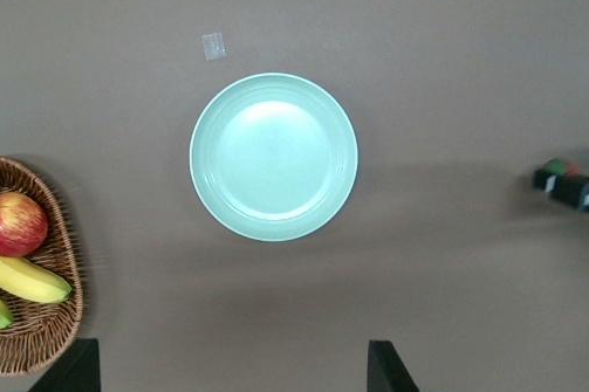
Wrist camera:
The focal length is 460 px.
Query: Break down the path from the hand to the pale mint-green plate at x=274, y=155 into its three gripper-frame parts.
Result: 0.023 meters to the right, then 0.056 meters up, then 0.395 meters forward.
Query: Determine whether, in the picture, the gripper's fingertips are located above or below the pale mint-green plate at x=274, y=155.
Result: Below.
